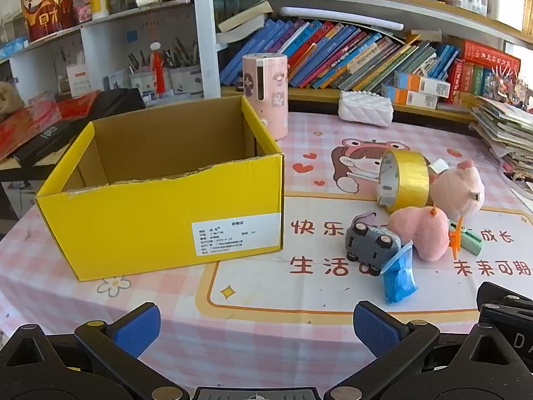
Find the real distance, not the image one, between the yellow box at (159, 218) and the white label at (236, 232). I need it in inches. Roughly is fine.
3 inches
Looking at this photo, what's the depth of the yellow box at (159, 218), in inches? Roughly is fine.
11 inches
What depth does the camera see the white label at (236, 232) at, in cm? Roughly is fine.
31 centimetres
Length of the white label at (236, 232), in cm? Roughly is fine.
9 centimetres
